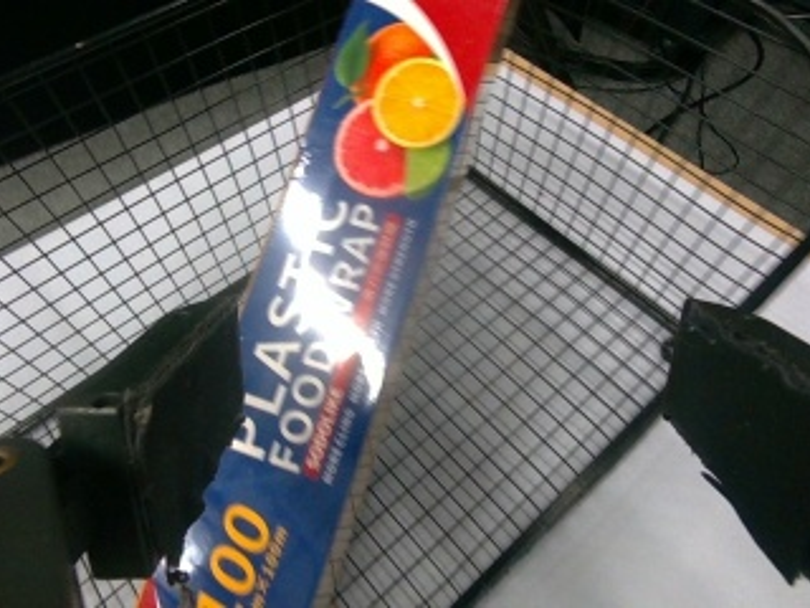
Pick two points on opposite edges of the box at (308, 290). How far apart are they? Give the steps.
Physical size ≈ 4.8 cm
Opposite edges: (254, 274), (402, 318)
Apparent size = sqrt((402 - 254)^2 + (318 - 274)^2) = 154 px
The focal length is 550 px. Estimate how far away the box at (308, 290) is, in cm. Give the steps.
Depth = focal length * physical size / apparent size = 550 * 4.8 / 154 = 17.1 cm
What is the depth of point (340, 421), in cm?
16.2
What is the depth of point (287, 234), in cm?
17.1
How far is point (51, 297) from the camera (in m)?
0.318
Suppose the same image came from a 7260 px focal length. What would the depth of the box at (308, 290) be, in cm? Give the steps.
Depth = focal length * physical size / apparent size = 7260 * 4.8 / 154 = 226.3 cm
